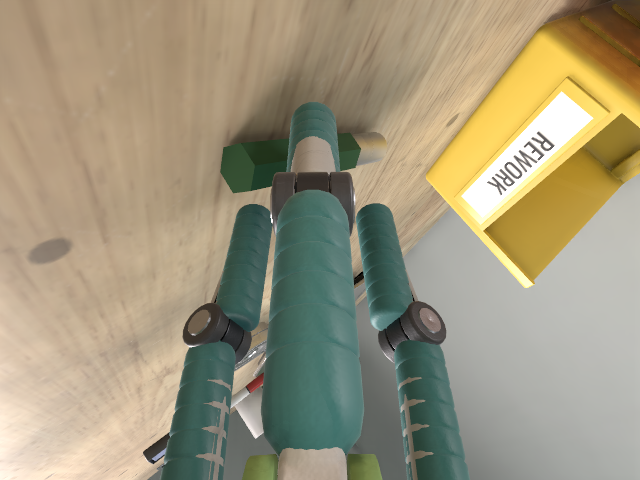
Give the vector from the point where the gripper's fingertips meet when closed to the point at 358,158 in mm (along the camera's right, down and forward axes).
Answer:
(18, -24, 34)

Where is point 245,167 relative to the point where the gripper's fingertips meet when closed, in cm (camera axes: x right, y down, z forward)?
(-2.1, -1.2, -1.1)

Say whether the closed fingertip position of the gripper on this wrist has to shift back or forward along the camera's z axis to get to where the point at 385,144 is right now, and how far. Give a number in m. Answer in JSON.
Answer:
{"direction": "forward", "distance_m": 0.050}

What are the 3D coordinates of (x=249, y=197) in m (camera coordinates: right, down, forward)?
(-0.029, -0.018, 0.164)

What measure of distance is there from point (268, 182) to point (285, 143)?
1.6cm

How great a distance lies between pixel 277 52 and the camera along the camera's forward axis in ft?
0.353

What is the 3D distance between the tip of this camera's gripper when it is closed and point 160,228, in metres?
0.055

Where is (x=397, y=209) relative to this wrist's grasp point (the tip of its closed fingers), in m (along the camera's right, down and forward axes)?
(0.079, -0.020, 0.257)

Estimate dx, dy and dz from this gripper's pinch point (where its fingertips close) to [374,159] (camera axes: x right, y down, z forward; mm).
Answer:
(27, -27, 47)

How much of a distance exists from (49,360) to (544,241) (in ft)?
1.202

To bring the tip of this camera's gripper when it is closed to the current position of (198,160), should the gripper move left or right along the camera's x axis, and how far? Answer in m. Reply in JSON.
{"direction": "left", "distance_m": 0.036}

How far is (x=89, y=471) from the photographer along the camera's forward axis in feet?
1.365

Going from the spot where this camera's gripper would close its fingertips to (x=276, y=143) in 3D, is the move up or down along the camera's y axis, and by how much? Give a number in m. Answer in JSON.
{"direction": "up", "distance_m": 0.022}

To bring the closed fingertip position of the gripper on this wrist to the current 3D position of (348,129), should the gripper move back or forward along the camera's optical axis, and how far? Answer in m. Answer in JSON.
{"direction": "forward", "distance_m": 0.042}

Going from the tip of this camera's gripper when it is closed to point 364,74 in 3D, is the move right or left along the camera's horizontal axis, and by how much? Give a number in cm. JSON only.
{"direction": "right", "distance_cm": 1.8}

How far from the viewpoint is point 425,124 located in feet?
0.785

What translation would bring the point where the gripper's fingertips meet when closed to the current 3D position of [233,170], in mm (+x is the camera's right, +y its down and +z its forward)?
(-26, -12, -7)

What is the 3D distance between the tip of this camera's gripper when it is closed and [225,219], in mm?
50

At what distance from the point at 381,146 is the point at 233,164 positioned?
0.080 metres

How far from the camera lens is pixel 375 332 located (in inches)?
42.06
